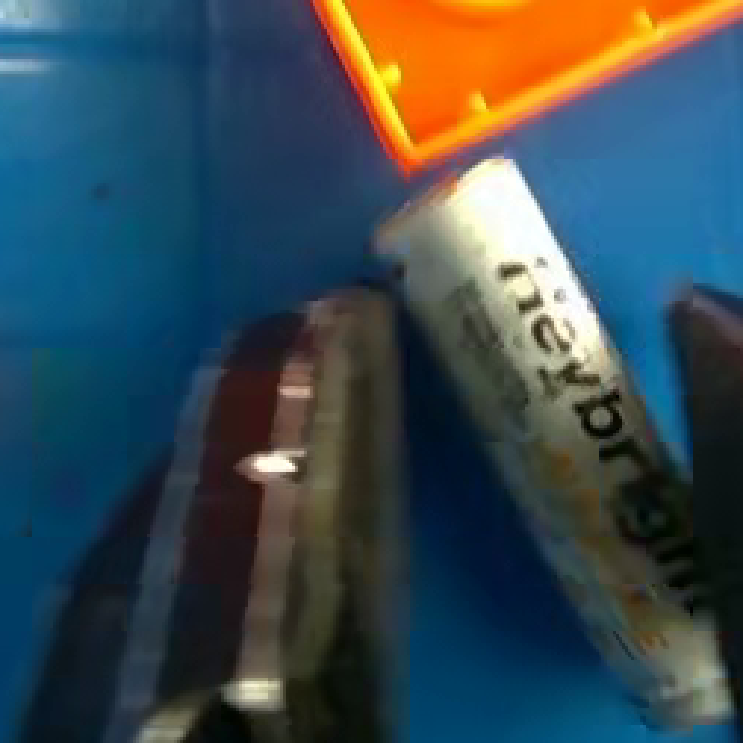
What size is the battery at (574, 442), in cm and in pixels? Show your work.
Physical size ≈ 4.8 cm
Edges: (437, 191), (725, 716)
Size in pixels = √((725 − 437)² + (716 − 191)²) = 599 px
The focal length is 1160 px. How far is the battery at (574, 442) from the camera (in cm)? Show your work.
Depth = focal length × physical size / size in pixels = 1160 × 4.8 / 599 = 9.3 cm
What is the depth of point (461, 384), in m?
0.096
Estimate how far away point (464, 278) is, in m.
0.093
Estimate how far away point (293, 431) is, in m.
0.072
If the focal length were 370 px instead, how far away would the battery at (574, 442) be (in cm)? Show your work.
Depth = focal length × physical size / size in pixels = 370 × 4.8 / 599 = 3.0 cm
